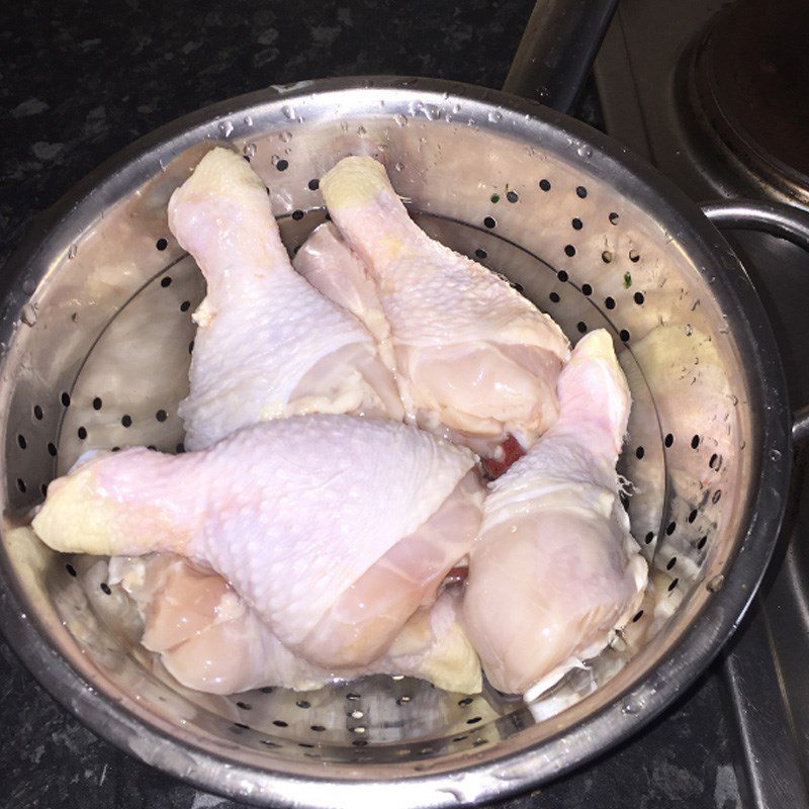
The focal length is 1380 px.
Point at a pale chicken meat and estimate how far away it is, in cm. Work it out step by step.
Location: (291, 524)
Endpoints: (46, 503), (473, 536)
Size in the image = sqrt((473 - 46)^2 + (536 - 503)^2) = 428 px
Real size: about 13.0 cm
Distance = focal length * real size / size in the image = 1380 * 13.0 / 428 = 41.9 cm
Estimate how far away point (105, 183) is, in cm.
44.5
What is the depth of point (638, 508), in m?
0.47
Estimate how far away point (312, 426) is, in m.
0.42
